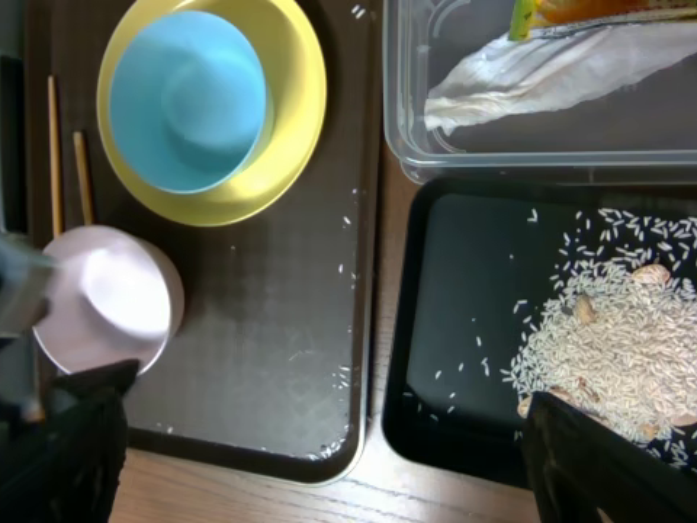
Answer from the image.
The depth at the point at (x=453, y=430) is 343 mm.
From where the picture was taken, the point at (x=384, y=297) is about 345 mm away.
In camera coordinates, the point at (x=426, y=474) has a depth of 353 mm.
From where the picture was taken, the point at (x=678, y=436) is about 311 mm away.
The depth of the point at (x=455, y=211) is 327 mm.
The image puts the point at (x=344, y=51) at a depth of 331 mm.
